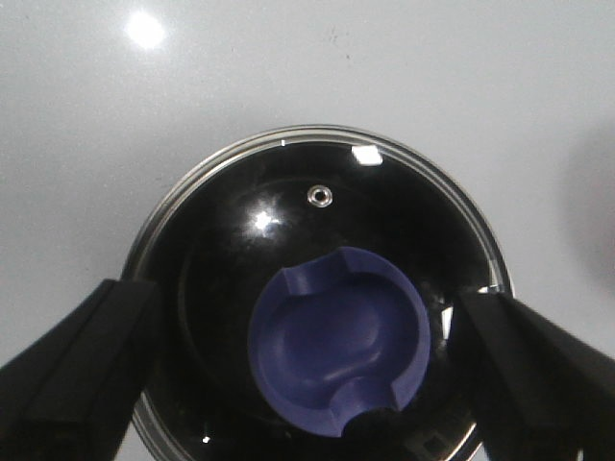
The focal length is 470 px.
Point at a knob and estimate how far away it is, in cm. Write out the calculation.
Location: (338, 351)
Endpoints: (253, 378), (424, 303)
Apparent size = sqrt((424 - 253)^2 + (378 - 303)^2) = 187 px
True size: about 6.1 cm
Distance from the camera = focal length * true size / apparent size = 470 * 6.1 / 187 = 15.3 cm
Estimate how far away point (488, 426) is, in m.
0.085
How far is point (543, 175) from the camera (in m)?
0.315
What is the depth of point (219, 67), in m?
0.297
